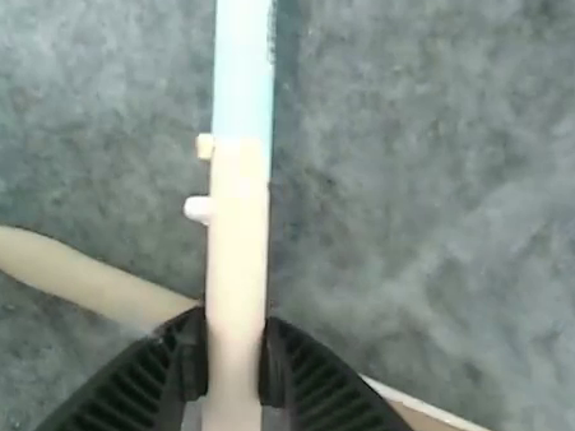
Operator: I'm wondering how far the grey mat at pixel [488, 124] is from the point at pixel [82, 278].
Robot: About 3.9 inches apart.
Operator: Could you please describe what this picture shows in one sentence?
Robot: A gripper with dark ridged fingers is around a slim cream and pale blue pen-like object above a mottled grey surface, with a beige tapered object lying behind it.
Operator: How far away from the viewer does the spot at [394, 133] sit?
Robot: I'd estimate 5.3 inches.
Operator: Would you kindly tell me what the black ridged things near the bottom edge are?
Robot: They are the fingers of the gripper.
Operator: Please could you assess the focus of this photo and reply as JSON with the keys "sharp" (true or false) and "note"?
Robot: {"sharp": false, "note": "The image looks soft and somewhat blurry."}
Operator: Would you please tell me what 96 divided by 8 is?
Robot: It is 12.
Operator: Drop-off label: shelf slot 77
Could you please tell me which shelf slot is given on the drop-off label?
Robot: The drop-off label gives shelf slot 77.
